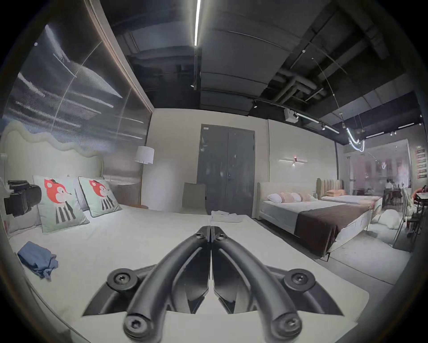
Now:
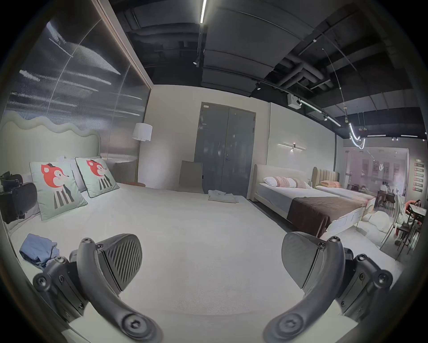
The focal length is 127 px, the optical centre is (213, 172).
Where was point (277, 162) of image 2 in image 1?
[279, 177]
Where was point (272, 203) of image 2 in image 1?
[278, 220]
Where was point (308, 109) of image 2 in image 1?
[305, 121]
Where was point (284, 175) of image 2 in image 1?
[288, 190]
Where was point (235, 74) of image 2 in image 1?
[232, 95]
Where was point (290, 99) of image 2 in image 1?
[287, 114]
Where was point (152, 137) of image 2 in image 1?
[154, 160]
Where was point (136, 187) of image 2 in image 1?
[139, 209]
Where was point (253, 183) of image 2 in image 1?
[257, 201]
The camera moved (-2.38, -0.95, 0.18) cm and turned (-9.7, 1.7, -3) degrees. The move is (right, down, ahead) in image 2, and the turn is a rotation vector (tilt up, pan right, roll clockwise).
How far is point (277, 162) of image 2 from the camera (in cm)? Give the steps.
Same point in image 1: (279, 177)
Lens distortion: too large to triangulate
Depth ≈ 324.8 cm
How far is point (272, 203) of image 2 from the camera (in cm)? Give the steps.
Same point in image 1: (278, 220)
Lens distortion: too large to triangulate
Depth ≈ 220.2 cm
